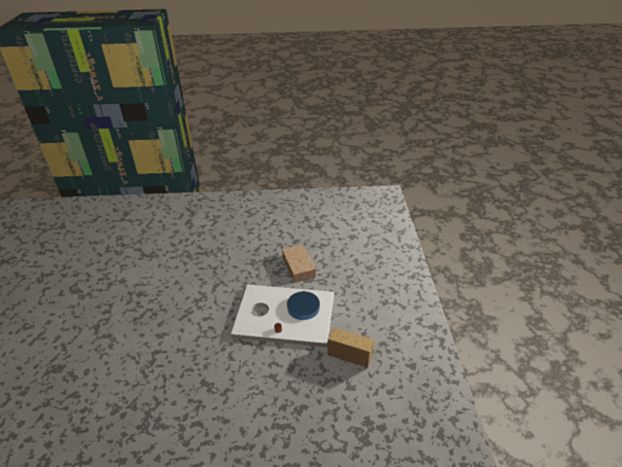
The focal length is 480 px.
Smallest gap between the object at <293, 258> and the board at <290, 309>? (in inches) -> 0.9
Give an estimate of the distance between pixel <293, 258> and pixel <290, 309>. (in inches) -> 4.8
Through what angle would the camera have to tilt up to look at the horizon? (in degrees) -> 39
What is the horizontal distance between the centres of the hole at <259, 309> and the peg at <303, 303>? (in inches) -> 2.8
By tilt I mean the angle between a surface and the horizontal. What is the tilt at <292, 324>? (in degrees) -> 1
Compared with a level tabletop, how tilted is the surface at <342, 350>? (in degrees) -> 90
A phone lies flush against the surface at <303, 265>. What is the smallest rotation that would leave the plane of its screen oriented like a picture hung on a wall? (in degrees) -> 90
